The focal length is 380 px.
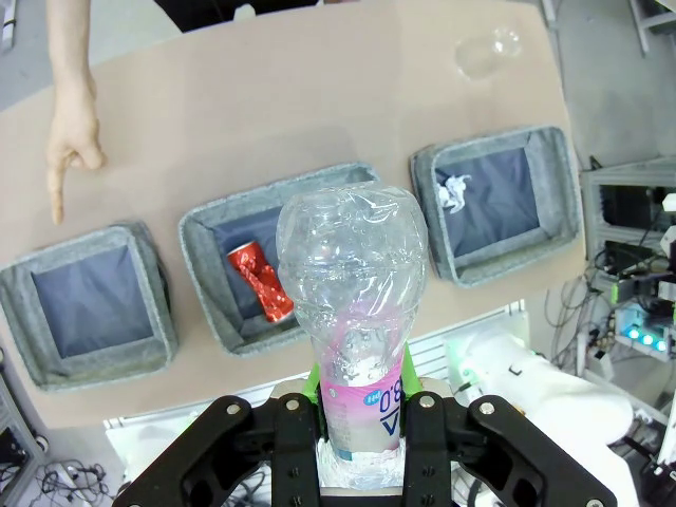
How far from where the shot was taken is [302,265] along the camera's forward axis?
0.326 feet

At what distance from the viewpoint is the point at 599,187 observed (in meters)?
1.597

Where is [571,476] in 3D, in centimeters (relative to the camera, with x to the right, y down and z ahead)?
(5.4, 5.1, 6.9)

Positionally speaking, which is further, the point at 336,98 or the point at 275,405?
the point at 336,98

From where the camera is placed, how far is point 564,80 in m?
1.634

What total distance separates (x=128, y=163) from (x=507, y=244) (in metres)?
0.666

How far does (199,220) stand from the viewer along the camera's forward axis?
0.543 metres

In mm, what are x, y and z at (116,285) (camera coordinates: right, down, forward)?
(-364, 41, 542)

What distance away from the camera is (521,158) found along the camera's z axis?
64.7 centimetres

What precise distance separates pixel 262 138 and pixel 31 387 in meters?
0.647

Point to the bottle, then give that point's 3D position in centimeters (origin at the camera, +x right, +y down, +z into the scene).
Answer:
(354,306), at (0.3, 1.2, 9.8)

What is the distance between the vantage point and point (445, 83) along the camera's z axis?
60.0 centimetres

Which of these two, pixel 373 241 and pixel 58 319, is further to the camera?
pixel 58 319

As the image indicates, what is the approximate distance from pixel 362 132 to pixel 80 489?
218.3cm

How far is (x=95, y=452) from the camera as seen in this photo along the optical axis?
56.24 inches

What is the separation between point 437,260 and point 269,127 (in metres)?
0.343

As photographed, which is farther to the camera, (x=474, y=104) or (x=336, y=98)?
(x=474, y=104)

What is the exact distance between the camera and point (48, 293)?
1.687ft
